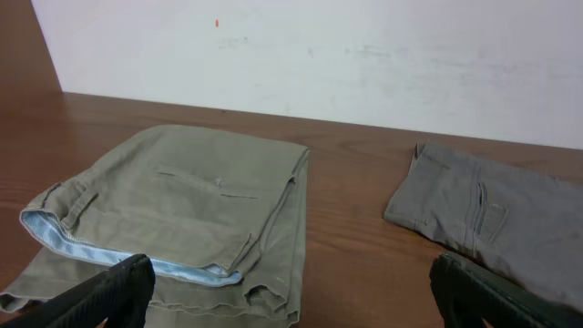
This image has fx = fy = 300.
Question: Tell me how far into the scene the point at (304, 259) sits, measured from the camera.
Answer: 30.5 centimeters

Question: which one closer to camera, the point at (360, 145) or the khaki shorts seen at (296, 311)?
Answer: the khaki shorts seen at (296, 311)

Question: For the log: distance between the khaki shorts seen at (296, 311) and the white wall seen at (319, 55)?
Answer: 43.5 centimeters

Question: Depth of the point at (402, 25) minus depth of the point at (38, 236)?
Answer: 24.1 centimeters

Question: How far away does the white wall seen at (319, 55) sit from the point where this was shot?
Answer: 53.7 centimeters

Question: how far the point at (485, 118) from the point at (38, 236)
Answer: 69.9 centimeters

Question: What's the depth of the point at (163, 167) in this frame?
Answer: 35.6 centimeters

